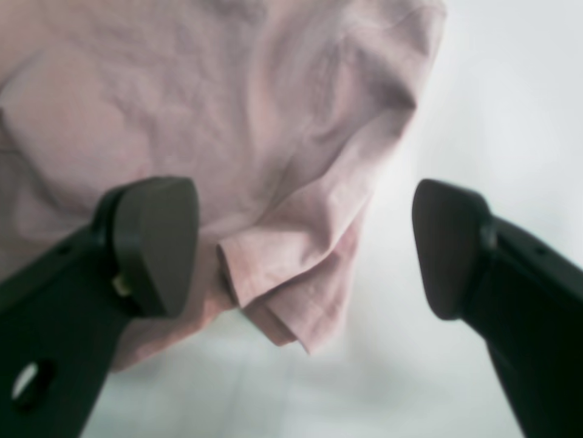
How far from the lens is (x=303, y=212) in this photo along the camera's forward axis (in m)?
0.146

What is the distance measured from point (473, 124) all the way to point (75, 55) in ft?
0.902

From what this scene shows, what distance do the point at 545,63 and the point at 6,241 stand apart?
35.7 cm

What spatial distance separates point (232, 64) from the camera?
22.0 cm

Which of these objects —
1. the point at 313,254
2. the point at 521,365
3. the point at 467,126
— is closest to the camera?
the point at 521,365

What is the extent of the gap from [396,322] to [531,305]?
138 millimetres

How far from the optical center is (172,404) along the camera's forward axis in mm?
214

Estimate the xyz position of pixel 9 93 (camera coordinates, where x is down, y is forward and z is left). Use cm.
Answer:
(-8.1, 21.8, 18.1)

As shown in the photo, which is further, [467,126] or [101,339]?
[467,126]

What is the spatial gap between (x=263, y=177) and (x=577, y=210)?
17.1cm

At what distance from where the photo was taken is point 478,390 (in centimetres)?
17.3

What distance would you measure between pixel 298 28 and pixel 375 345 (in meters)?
0.197

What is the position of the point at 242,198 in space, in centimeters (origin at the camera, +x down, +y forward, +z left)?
(-1.1, 18.8, 2.7)

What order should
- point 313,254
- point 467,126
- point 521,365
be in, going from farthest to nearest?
point 467,126
point 313,254
point 521,365

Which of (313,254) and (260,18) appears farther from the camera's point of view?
(260,18)

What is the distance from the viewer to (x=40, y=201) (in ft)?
0.719

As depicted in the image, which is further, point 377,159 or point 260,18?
point 260,18

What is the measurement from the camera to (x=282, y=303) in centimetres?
14.6

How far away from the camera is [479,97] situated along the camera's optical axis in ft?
0.654

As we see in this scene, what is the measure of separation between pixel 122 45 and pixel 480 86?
24.6cm

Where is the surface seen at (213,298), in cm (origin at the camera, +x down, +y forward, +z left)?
(3.9, 16.3, 3.8)

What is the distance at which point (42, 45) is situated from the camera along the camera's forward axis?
24.9 cm

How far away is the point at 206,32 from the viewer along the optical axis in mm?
233
